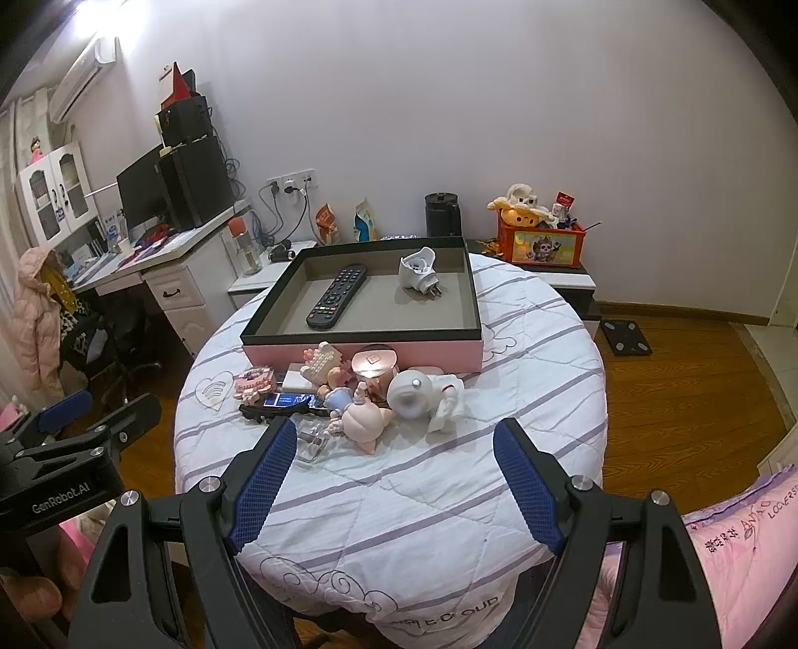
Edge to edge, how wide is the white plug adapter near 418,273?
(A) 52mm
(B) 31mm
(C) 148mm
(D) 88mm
A
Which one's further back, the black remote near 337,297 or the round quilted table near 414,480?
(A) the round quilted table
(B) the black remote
B
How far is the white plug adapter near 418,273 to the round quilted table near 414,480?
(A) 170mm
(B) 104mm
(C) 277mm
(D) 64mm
C
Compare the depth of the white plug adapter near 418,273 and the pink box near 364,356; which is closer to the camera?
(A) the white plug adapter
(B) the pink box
B
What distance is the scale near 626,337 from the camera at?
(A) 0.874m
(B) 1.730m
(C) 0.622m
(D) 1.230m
D
